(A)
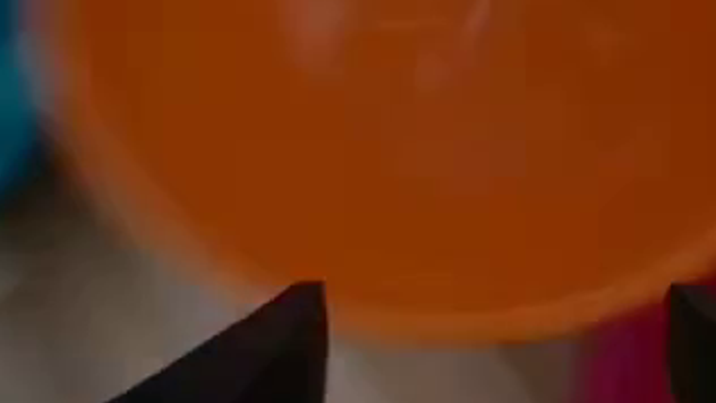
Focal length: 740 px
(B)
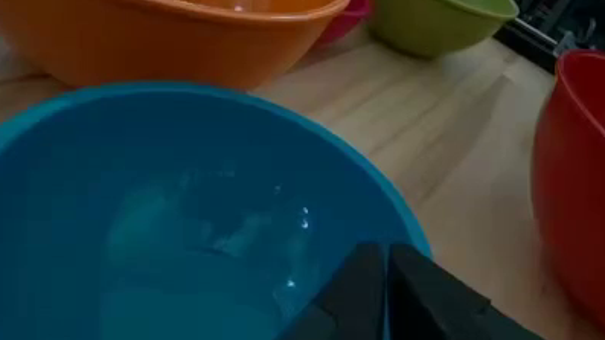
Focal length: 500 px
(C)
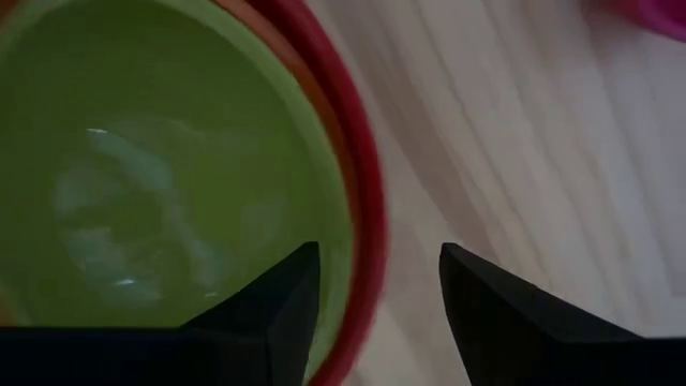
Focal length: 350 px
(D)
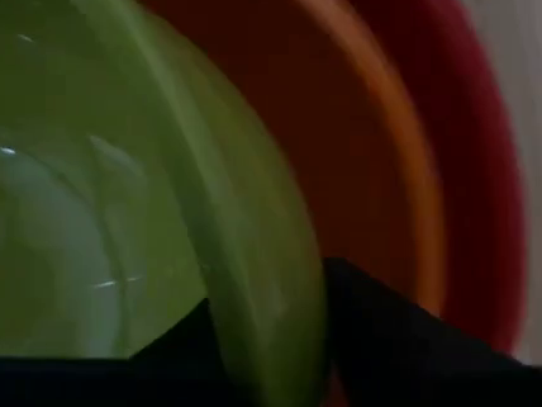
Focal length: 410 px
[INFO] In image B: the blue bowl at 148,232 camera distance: 21 cm
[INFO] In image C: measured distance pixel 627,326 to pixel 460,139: 22 cm
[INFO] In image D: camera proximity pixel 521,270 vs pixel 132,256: pixel 521,270
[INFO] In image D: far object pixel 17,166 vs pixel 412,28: pixel 17,166
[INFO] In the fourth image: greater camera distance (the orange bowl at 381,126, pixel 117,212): pixel 117,212
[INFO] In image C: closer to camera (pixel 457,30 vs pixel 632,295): pixel 457,30
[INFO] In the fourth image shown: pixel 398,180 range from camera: 13 cm
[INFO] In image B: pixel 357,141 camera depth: 34 cm
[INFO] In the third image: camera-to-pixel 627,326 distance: 29 cm
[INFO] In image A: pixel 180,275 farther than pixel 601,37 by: 5 cm
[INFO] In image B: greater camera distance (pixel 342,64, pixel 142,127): pixel 342,64
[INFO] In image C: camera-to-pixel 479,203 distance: 26 cm
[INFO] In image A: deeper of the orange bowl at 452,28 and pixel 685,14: the orange bowl at 452,28
